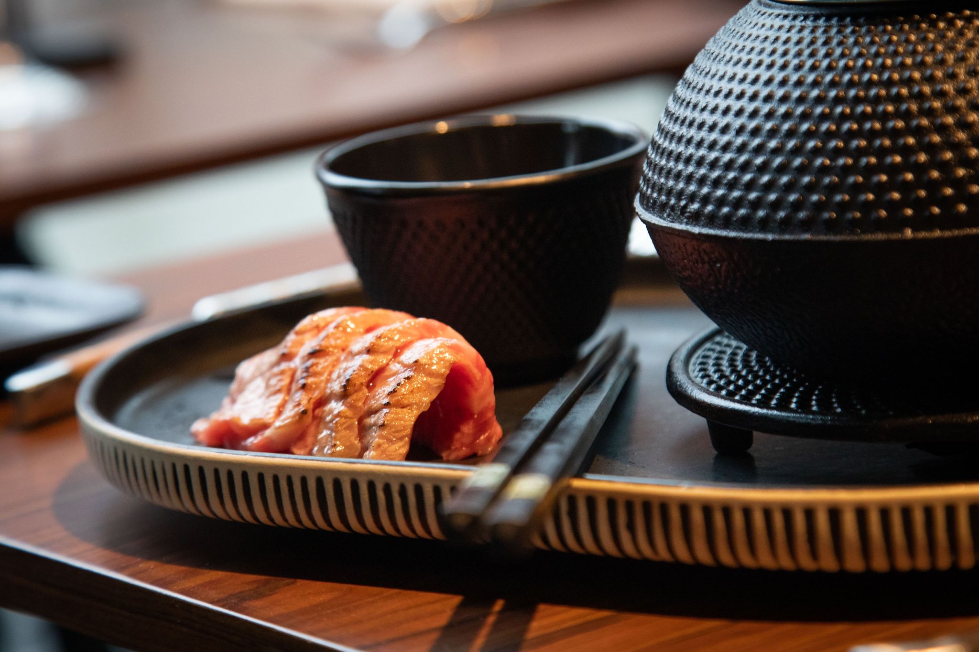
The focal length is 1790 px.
Prompt: Not the length, the width: how wide is the cast iron teacup? Tell me briefly.
Response: 7.5 cm, roughly.

Prompt: What distance separates the pair of chopsticks from the camera? Tell me briefly.
Response: About 35.9 cm from the camera.

Prompt: What would a ruler say the teacup rim is, lengthwise? Tell me briefly.
Response: Approximately 8.4 cm.

Prompt: Can you measure the cast iron teacup at pixel <493, 227> to the pair of chopsticks at pixel <540, 452>? Tell me briefly.
Response: Roughly 9.3 cm.

